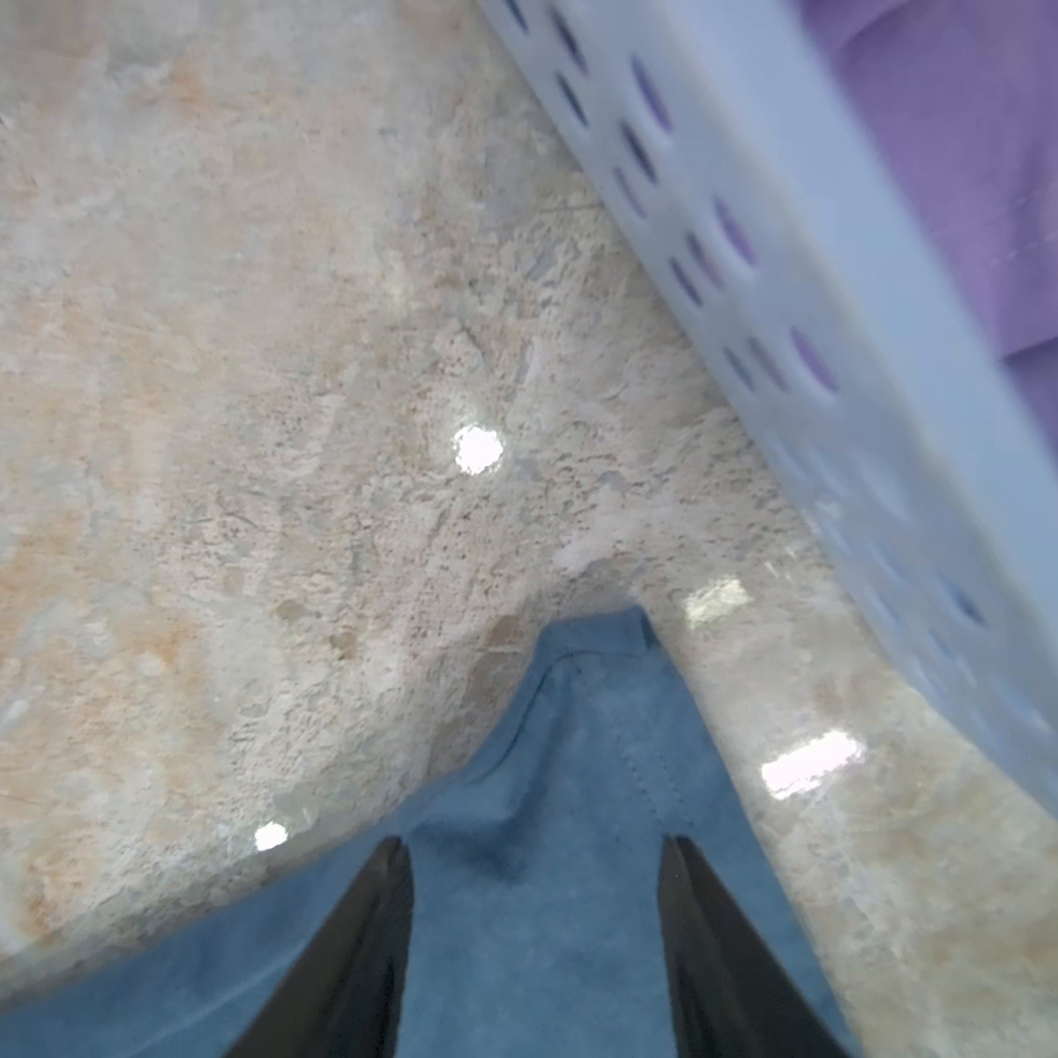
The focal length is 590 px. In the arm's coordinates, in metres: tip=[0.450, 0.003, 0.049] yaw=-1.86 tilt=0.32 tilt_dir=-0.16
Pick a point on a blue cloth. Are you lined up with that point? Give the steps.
Blue cloth: at (531, 835)
Spot straight below the gripper: (557, 761)
Offset right in the image ≈ -0.006 m
Offset up in the image ≈ -0.016 m
Image right, in the arm's axes = (cos(yaw), sin(yaw)) = (cos(-1.86), sin(-1.86)) = (-0.285, -0.958)
Image up, in the arm's axes = (-sin(yaw), cos(yaw)) = (0.958, -0.285)
Move = offset right * image right + offset up * image up = -0.006 * (-0.285, -0.958) + (-0.016) * (0.958, -0.285) = (-0.014, 0.010) m
Goal = tip + move = (0.450, 0.003) + (-0.014, 0.010) = (0.436, 0.013) m
Distance to move = sqrt((-0.014)^2 + 0.010^2) = 0.017 m
Lined up (within 0.02 m)? 0.017 < 0.02, so yes
